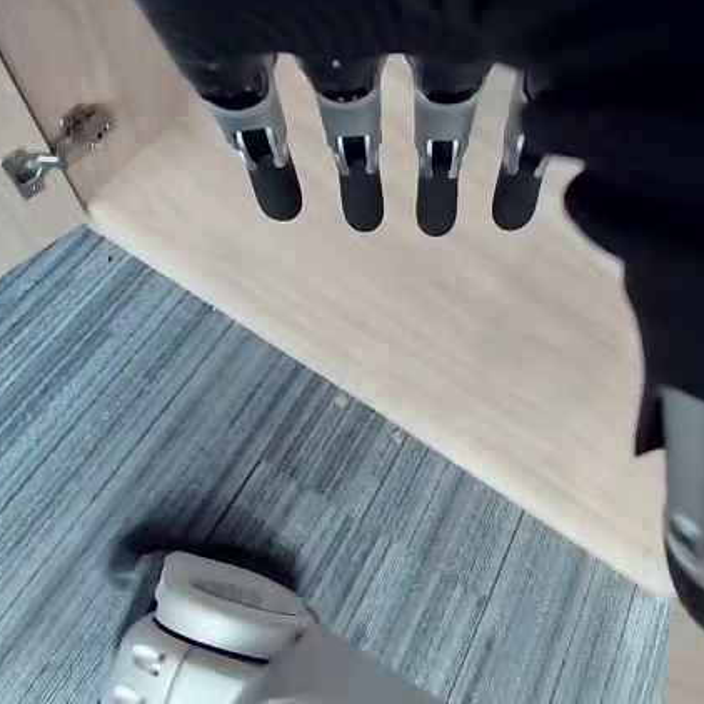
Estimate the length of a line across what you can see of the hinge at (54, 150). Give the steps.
True span: about 10.3 cm
Endpoints: (11, 181), (109, 112)
Apparent span = sqrt((109 - 11)^2 + (181 - 112)^2) = 120 px
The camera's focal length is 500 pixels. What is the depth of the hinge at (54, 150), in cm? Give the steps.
Depth = focal length * true span / apparent span = 500 * 10.3 / 120 = 42.9 cm
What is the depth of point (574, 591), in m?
0.63
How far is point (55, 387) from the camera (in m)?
0.54
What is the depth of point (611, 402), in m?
0.64
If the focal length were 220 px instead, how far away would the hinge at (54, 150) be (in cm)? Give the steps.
Depth = focal length * true span / apparent span = 220 * 10.3 / 120 = 18.9 cm
